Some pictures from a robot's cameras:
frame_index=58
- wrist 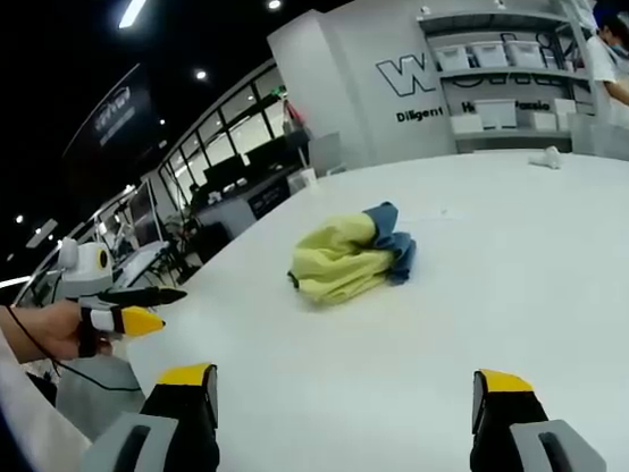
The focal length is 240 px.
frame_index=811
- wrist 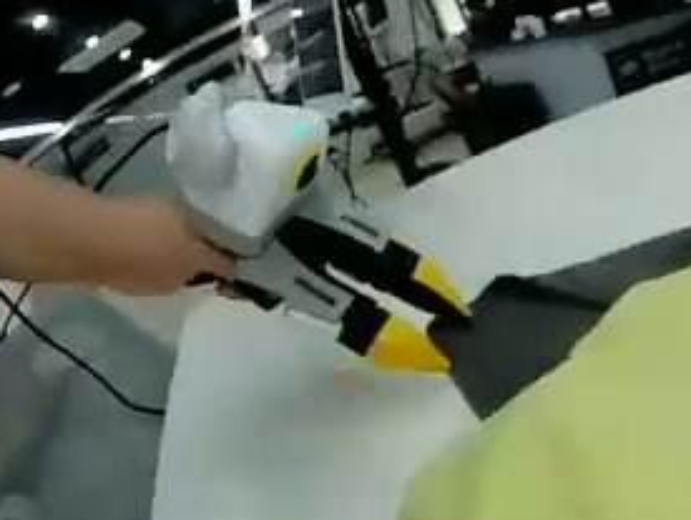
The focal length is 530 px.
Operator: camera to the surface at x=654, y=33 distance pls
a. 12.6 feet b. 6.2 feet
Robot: b
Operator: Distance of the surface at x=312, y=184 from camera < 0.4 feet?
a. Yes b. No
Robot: b
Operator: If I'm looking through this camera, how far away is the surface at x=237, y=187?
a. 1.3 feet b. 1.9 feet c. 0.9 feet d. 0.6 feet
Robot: c
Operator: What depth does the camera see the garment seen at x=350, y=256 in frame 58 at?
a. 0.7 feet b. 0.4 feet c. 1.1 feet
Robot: c
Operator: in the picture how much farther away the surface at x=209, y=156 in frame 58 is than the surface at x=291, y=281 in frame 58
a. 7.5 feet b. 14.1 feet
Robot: b
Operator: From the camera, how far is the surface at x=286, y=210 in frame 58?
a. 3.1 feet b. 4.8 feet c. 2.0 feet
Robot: a
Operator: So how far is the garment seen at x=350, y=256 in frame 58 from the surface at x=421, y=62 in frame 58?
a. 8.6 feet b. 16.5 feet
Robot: a
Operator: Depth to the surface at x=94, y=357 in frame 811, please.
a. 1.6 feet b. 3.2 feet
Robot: a
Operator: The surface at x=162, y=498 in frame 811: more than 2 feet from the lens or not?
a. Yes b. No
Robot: b
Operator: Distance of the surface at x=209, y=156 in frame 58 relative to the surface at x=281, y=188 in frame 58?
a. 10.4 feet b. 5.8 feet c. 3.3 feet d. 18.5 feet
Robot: a
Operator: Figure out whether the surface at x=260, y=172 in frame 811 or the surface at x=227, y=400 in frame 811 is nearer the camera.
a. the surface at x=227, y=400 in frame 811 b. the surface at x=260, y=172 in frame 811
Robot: b
